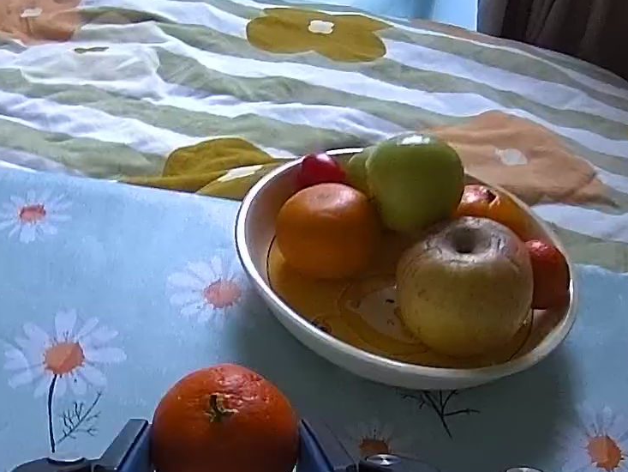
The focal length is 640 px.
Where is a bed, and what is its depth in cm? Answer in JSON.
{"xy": [152, 73], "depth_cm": 100.4}
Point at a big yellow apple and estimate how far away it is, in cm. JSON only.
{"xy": [464, 287], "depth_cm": 28.9}
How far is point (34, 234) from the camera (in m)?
0.40
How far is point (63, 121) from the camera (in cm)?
89.5
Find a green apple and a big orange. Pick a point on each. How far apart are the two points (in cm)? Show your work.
Green apple: at (413, 180), depth ~ 32.5 cm
Big orange: at (327, 229), depth ~ 34.1 cm
Gap in the image plane ~ 5.1 cm
Depth gap = 34.1 - 32.5 = 1.6 cm
Distance = sqrt(gap in the image plane**2 + depth gap**2) = sqrt(5.1**2 + 1.6**2) = 5.3 cm
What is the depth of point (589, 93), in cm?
108.6
